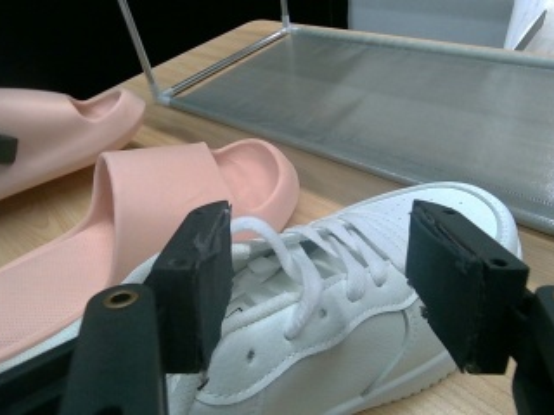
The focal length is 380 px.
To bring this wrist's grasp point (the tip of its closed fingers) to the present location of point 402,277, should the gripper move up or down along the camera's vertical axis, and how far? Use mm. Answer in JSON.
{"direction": "down", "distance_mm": 23}

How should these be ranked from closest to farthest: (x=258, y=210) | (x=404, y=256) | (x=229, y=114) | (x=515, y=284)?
(x=515, y=284), (x=404, y=256), (x=258, y=210), (x=229, y=114)

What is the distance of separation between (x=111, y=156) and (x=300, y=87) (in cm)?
27.3

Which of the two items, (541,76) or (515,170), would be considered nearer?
(515,170)

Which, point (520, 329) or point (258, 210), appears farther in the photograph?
point (258, 210)

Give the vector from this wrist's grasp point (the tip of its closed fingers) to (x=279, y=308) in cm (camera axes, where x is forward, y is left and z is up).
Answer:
(1.3, 1.1, -2.7)

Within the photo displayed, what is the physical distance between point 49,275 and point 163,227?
90mm

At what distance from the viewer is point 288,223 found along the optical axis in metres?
0.288

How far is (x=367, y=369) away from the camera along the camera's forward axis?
0.489 feet

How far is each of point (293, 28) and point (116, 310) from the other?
0.616 meters

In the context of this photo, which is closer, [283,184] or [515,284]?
[515,284]

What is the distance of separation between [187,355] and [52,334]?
184 millimetres

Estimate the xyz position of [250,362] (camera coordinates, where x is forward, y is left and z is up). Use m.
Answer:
(0.115, 0.008, -0.047)

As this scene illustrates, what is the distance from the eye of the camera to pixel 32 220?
343 mm

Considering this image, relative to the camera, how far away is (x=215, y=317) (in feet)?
0.268

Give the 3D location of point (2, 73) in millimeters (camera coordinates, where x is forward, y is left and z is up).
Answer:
(1006, 722, 354)

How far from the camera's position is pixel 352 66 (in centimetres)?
47.0

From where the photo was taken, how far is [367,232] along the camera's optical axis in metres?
0.174

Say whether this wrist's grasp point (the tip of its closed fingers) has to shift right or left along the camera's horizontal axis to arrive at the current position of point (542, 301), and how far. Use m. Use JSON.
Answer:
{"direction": "right", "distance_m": 0.034}

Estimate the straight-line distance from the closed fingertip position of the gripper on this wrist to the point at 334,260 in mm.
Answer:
50

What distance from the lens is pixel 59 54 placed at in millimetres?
1078

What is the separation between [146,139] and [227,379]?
0.357 metres

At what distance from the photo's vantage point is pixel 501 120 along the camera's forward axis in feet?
1.117

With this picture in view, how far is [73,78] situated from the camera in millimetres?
1128

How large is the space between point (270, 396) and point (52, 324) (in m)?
0.162

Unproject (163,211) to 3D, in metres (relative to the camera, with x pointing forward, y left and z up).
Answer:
(0.227, 0.067, -0.003)

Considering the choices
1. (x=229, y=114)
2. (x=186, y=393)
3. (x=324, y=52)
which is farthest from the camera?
(x=324, y=52)
